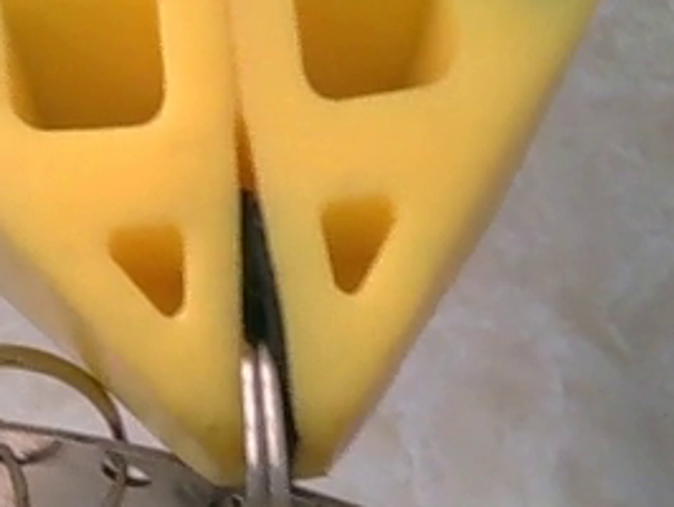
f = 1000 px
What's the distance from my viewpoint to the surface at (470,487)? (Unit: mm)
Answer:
~382 mm.
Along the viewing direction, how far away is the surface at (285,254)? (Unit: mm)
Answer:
~66 mm.
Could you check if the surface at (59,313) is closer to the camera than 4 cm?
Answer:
No.
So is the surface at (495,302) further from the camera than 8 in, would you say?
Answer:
Yes.
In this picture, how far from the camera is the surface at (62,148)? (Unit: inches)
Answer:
~2.5 in.
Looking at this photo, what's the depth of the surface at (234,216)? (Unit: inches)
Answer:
~2.6 in.
